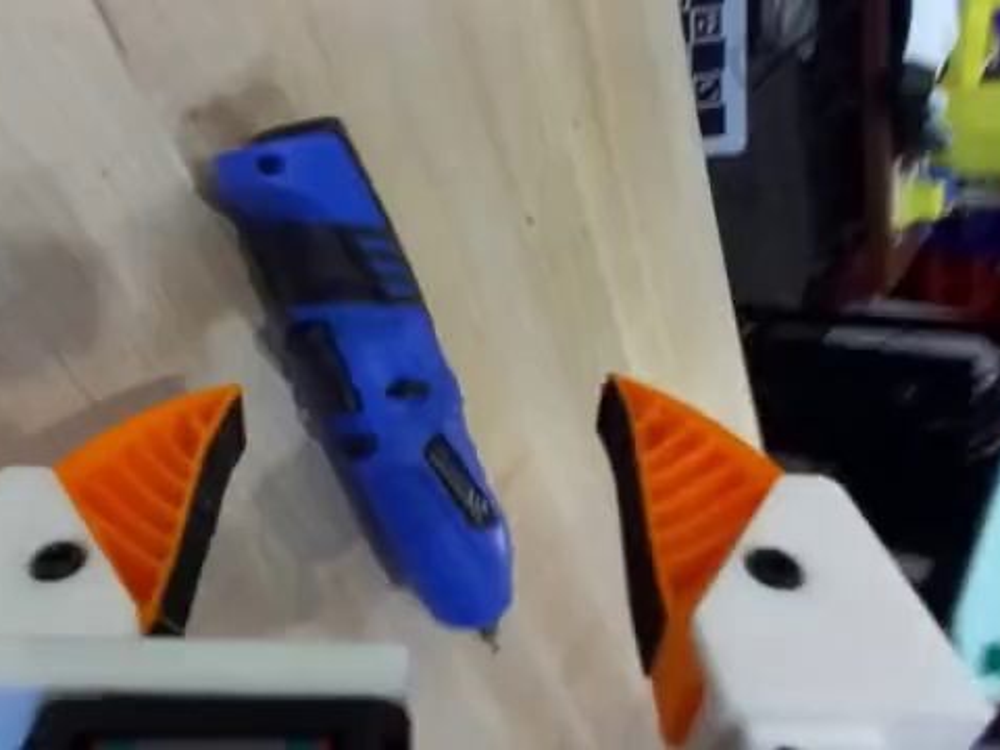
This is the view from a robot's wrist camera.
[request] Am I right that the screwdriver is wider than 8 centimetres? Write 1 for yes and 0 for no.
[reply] 0
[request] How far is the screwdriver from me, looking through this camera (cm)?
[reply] 24 centimetres
